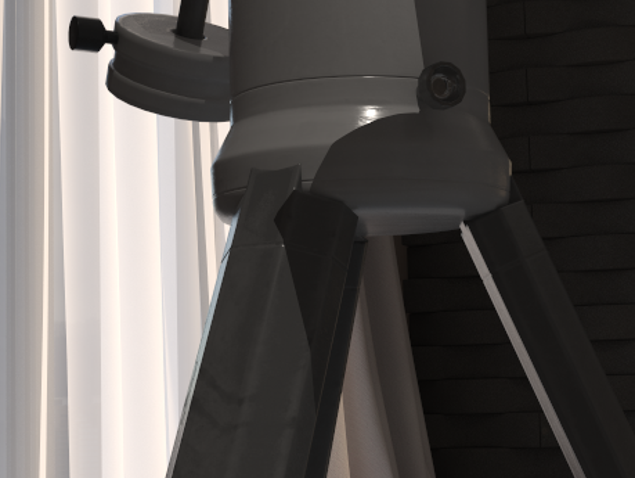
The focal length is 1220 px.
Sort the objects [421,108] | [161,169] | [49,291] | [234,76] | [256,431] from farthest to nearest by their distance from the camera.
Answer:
[161,169]
[49,291]
[234,76]
[421,108]
[256,431]

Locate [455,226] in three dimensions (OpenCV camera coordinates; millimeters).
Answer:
(49, -4, 429)

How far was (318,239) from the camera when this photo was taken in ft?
1.20

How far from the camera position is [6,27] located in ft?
5.36

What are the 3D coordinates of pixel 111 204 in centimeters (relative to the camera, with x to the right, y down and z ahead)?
(-29, -5, 177)

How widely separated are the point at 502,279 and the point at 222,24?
6.94 feet

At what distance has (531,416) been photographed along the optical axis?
342cm

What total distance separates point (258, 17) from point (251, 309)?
0.10m

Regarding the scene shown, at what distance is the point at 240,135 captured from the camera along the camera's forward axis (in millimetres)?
398

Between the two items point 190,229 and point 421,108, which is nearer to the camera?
point 421,108

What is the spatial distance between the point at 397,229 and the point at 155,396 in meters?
1.53

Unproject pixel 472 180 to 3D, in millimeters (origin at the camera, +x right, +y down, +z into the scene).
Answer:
(49, -18, 383)

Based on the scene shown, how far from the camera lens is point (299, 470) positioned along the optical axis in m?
0.34

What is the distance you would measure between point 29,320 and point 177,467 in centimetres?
131

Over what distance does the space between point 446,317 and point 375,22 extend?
320cm

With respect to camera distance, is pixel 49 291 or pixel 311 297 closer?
pixel 311 297

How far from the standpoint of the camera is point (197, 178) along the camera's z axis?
2.29 metres

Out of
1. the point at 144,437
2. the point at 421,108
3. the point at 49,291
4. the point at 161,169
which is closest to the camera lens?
the point at 421,108

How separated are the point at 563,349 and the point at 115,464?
143cm

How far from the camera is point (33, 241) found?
5.32ft

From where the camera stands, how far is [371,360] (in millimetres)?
3149

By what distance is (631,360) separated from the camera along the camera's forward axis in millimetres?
3348

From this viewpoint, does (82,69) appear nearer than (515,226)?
No
